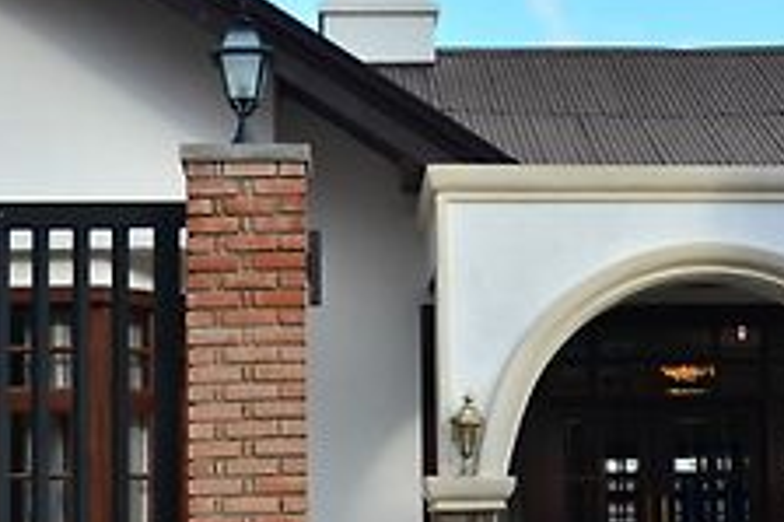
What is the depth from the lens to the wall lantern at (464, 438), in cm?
982.8
